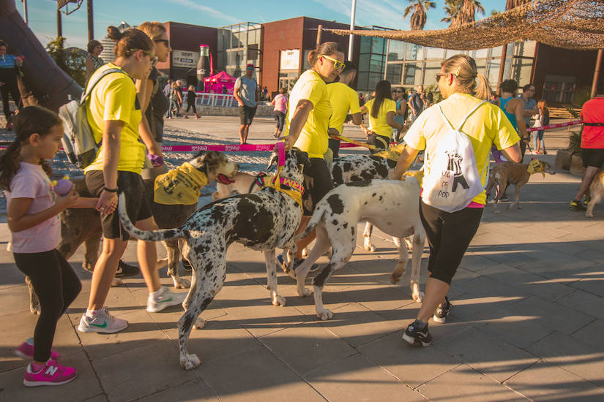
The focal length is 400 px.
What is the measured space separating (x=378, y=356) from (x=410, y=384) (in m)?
0.33

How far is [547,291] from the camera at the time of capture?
13.1 feet

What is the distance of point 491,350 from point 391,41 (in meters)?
30.7

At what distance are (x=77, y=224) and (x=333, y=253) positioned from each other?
2.16 metres

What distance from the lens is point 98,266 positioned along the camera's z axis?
2.88 meters

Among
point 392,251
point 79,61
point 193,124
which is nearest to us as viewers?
point 392,251

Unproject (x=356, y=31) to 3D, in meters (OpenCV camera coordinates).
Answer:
(2.15, -6.75, 15.79)

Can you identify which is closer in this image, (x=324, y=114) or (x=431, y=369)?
(x=431, y=369)

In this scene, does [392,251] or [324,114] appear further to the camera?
[392,251]

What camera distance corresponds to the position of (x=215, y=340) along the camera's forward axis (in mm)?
2996

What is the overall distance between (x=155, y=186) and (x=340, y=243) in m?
1.76

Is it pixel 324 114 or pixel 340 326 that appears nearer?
pixel 340 326

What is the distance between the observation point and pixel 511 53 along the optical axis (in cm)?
2584

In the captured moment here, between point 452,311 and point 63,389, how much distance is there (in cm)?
302

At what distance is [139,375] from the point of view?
257 cm

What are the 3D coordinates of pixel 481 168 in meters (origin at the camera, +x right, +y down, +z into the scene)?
(1.27, -0.23, 2.85)

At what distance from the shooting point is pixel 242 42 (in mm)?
43745

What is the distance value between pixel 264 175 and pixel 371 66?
3696cm

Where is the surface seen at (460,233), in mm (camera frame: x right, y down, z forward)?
(1126, 232, 2860)

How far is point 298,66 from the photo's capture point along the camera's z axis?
1496 inches

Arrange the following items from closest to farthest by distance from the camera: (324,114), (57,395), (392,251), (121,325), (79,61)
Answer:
(57,395) → (121,325) → (324,114) → (392,251) → (79,61)

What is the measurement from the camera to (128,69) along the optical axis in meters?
2.74

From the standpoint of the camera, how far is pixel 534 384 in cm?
263
